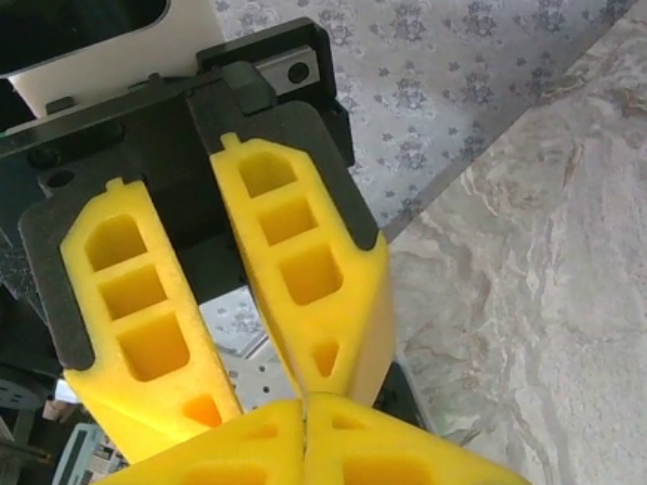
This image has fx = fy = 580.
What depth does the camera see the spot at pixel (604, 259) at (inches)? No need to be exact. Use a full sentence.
Measured from the camera, the spot at pixel (604, 259) is 21 inches away.
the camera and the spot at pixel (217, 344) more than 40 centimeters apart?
Yes
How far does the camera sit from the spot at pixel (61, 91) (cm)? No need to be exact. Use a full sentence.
The z-distance from the camera to the spot at pixel (61, 91) is 15 centimeters.
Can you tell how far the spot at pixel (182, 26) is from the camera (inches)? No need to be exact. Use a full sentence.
In camera coordinates, the spot at pixel (182, 26) has a depth of 6 inches.
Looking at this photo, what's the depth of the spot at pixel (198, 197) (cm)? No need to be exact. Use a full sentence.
Measured from the camera, the spot at pixel (198, 197) is 15 centimeters away.
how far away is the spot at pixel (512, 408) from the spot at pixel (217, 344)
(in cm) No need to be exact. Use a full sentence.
The distance of the spot at pixel (217, 344) from the spot at pixel (512, 408) is about 49 centimeters.
